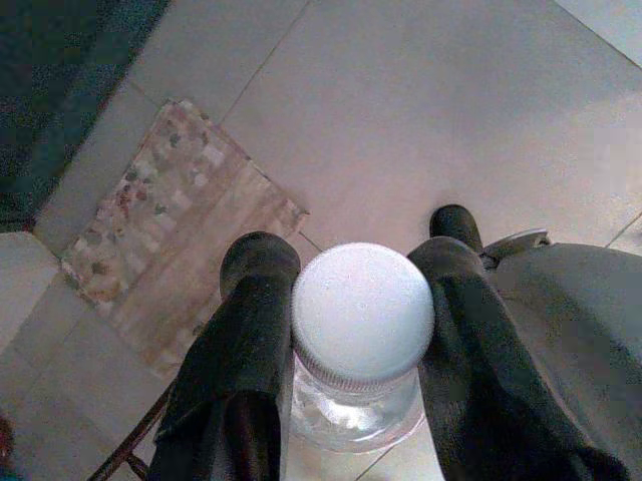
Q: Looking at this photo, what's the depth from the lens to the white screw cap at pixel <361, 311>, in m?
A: 0.077
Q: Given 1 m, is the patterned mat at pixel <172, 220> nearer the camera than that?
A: Yes.
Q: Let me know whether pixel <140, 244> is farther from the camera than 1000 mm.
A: No.
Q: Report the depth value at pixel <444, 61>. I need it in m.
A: 0.590
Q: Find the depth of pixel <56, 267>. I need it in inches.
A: 30.2
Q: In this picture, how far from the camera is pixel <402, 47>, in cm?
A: 60.0
